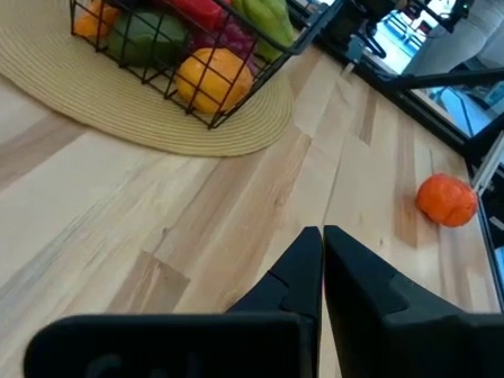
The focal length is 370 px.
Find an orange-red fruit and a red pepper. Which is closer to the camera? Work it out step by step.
Orange-red fruit: at (447, 199), depth ≈ 47.9 cm
Red pepper: at (197, 7), depth ≈ 35.2 cm
Comparison: 35.2 < 47.9
Closer: red pepper
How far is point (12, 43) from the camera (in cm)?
29.8
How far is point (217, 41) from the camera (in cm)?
31.5
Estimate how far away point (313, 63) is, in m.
0.62
